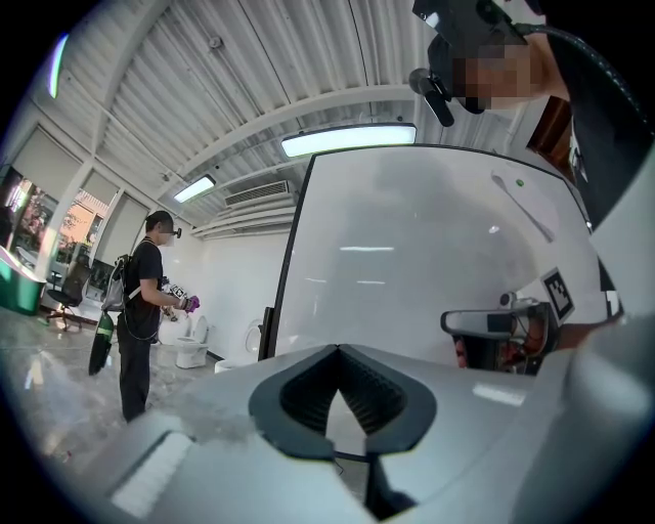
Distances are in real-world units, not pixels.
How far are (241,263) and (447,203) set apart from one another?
2558 millimetres

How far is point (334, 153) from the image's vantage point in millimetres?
497

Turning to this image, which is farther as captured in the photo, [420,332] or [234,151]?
[234,151]

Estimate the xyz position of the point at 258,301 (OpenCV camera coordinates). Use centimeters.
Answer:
(-98.2, 52.8, 193.0)

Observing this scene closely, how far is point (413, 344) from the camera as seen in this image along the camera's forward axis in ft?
0.860

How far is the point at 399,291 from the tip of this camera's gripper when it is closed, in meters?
0.238

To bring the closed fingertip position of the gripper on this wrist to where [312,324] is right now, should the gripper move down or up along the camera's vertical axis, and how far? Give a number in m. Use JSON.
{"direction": "down", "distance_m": 0.085}

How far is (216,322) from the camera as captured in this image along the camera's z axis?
204.3cm

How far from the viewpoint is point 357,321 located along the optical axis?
0.306 meters

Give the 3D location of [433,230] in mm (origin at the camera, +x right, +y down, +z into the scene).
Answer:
(241, -75, 323)

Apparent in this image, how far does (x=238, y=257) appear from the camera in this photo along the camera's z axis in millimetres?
2268

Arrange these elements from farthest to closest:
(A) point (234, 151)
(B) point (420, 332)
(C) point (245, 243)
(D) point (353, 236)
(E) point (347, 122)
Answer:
(C) point (245, 243) → (A) point (234, 151) → (E) point (347, 122) → (D) point (353, 236) → (B) point (420, 332)

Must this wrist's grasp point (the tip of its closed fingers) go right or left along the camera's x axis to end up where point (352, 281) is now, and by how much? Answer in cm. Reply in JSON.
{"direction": "right", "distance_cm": 3.9}

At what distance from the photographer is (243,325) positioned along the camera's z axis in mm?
1886

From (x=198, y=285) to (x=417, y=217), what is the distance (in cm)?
351.0

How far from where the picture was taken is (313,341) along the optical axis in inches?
12.21

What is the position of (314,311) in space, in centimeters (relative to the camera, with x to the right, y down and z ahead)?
(-3.7, 11.0, 33.4)

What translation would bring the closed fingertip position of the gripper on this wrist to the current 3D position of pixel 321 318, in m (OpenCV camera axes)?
(-0.029, 0.070, 0.215)

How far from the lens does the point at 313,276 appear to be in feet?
1.185

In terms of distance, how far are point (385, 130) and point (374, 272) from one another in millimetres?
1296

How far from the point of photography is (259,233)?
2.265 m

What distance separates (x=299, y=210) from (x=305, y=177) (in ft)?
0.468

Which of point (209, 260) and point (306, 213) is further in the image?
point (209, 260)

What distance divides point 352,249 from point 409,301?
17.3cm

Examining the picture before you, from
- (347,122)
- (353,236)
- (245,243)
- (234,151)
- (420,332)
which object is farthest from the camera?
(245,243)

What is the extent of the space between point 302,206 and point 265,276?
5.935 ft

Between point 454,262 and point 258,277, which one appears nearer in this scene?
point 454,262
